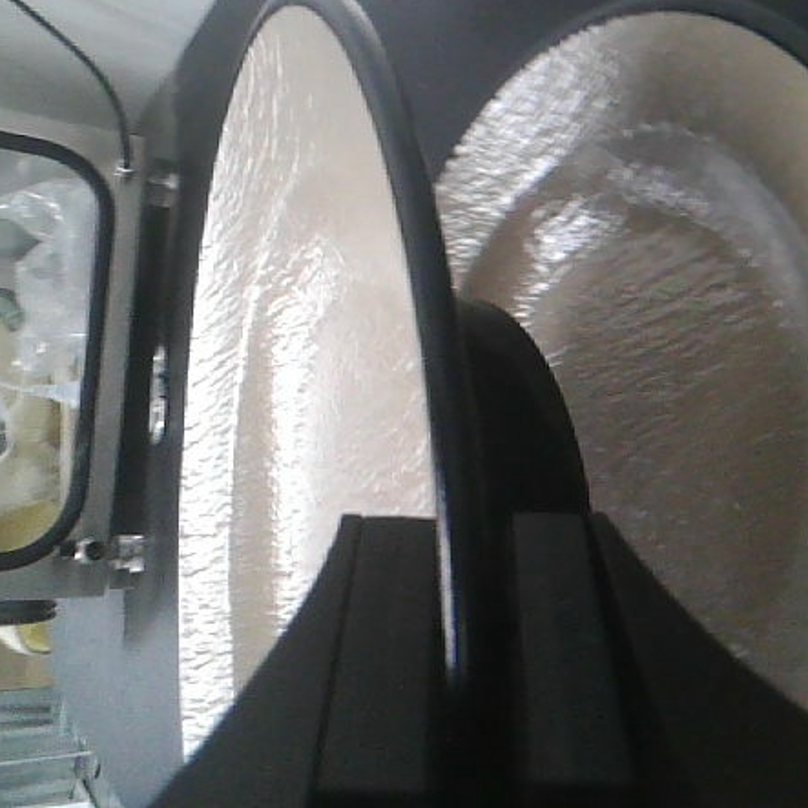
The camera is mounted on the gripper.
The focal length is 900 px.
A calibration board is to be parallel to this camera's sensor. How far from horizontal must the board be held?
61 degrees
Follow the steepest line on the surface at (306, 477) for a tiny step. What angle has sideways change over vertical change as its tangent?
75 degrees
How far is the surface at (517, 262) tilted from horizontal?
16 degrees
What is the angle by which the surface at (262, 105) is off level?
27 degrees
